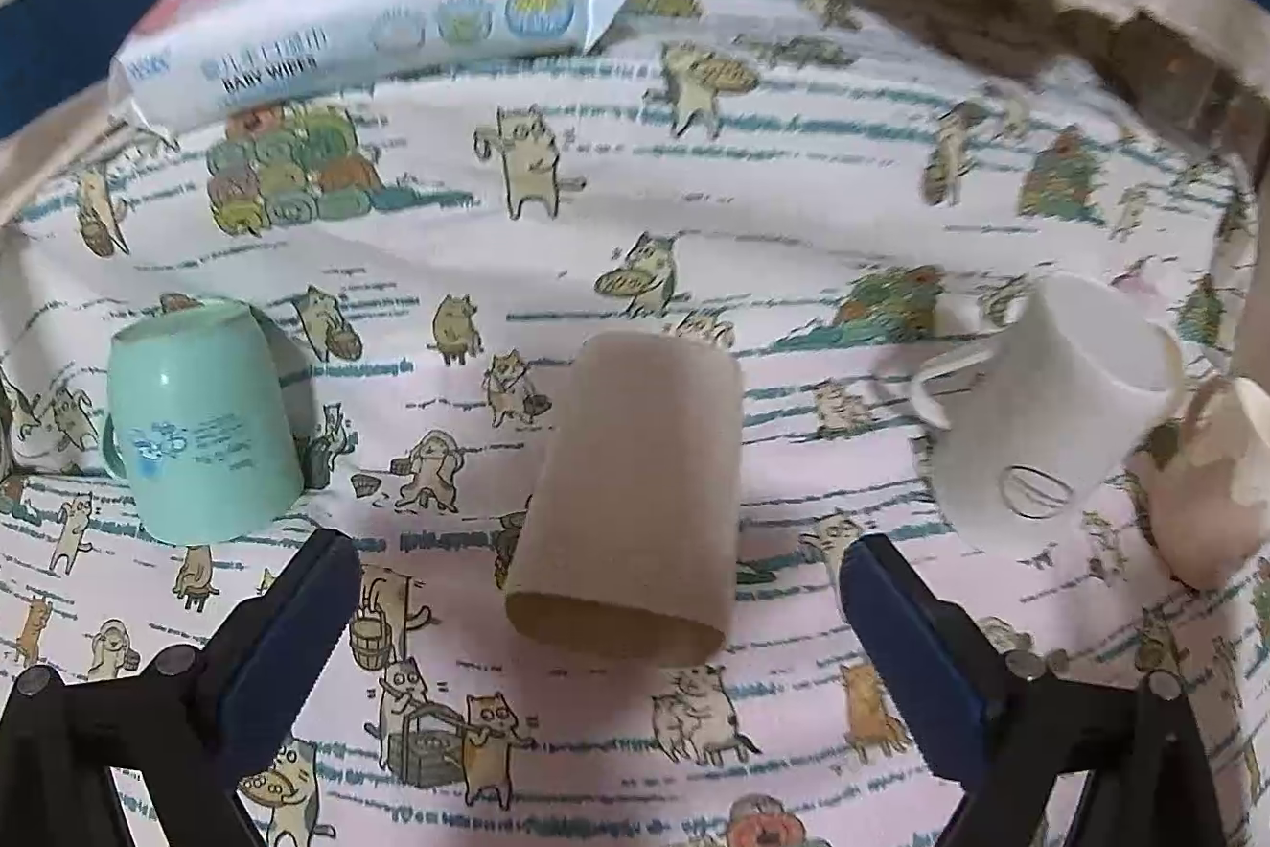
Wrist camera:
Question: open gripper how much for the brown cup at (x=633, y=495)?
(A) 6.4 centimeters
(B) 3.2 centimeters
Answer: A

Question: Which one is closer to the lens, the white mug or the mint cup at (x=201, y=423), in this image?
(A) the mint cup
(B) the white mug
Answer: B

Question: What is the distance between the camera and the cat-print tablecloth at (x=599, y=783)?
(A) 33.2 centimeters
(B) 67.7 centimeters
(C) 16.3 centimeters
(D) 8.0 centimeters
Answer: C

